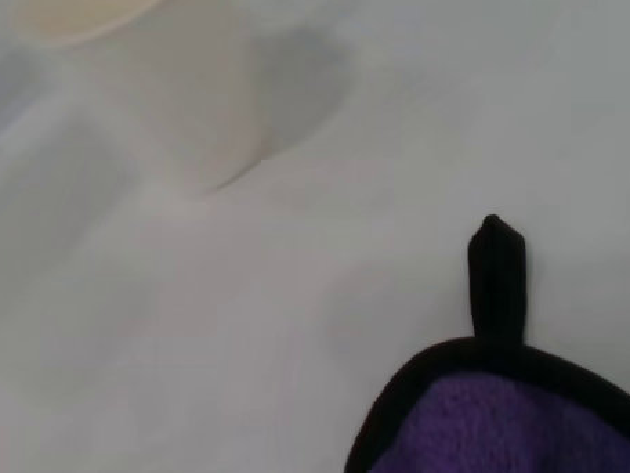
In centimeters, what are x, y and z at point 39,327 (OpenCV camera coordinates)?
(-9.5, 3.1, 28.9)

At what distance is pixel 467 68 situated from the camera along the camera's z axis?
0.990 ft

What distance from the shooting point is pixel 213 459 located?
0.777 ft

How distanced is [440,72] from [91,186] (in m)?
0.140

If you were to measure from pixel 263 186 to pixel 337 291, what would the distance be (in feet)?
0.189

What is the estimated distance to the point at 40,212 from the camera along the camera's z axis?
1.071 feet

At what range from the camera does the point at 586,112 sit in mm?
272

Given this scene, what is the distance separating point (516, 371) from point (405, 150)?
0.105 meters

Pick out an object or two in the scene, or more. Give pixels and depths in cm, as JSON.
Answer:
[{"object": "cup", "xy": [140, 49], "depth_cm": 24.5}]

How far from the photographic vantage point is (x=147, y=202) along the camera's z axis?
1.022 feet

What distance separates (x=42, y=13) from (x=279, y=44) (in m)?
0.103

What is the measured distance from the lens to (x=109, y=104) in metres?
0.264

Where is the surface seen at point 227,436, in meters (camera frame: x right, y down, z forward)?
(-0.025, 0.057, 0.240)

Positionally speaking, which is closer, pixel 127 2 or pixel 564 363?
pixel 564 363

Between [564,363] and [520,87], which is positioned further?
[520,87]

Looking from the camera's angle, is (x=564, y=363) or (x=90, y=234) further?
(x=90, y=234)

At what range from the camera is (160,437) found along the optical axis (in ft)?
0.810

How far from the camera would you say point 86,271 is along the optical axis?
0.299 m
